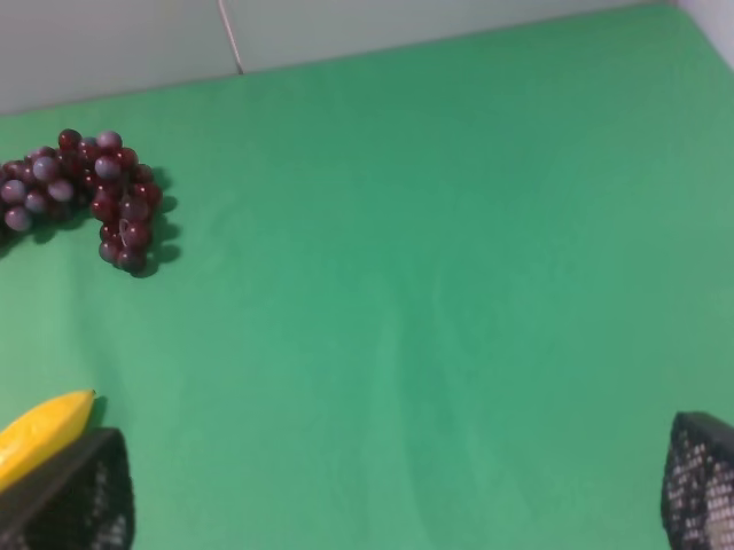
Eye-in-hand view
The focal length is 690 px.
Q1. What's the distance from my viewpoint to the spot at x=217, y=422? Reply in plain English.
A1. Depth: 399 millimetres.

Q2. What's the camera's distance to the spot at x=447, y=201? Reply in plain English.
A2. 495 millimetres or so.

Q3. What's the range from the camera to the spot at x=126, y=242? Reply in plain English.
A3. That's 472 millimetres.

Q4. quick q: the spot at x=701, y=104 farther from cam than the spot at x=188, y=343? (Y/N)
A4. Y

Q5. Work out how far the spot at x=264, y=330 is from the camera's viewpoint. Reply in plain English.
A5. 438 millimetres.

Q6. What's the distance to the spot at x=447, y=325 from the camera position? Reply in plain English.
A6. It's 423 millimetres away.

